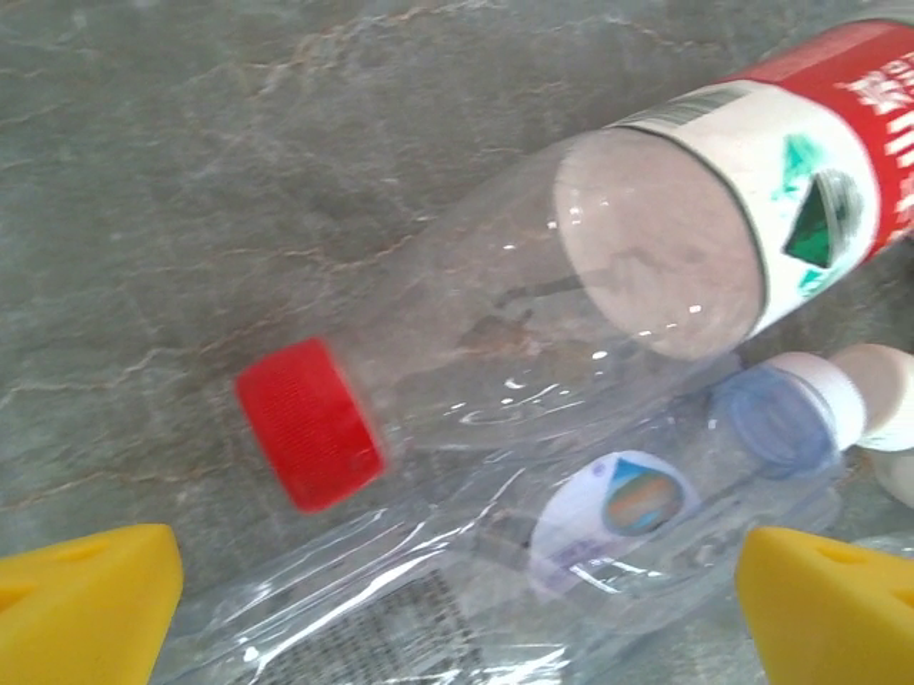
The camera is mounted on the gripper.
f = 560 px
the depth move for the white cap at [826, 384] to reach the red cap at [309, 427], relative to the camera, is closer
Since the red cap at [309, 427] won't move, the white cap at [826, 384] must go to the left in the image to meet it.
